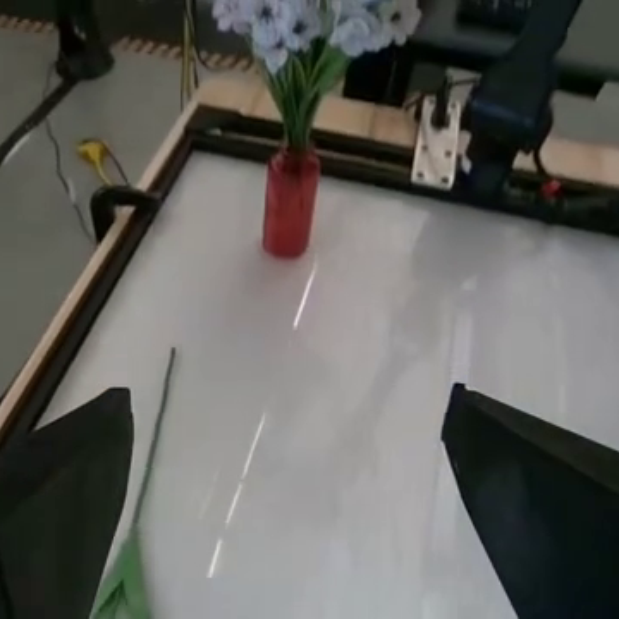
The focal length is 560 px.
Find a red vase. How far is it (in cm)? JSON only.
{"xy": [293, 165], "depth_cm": 53.2}
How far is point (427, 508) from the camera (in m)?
0.45
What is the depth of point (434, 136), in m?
0.72
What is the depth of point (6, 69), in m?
2.35
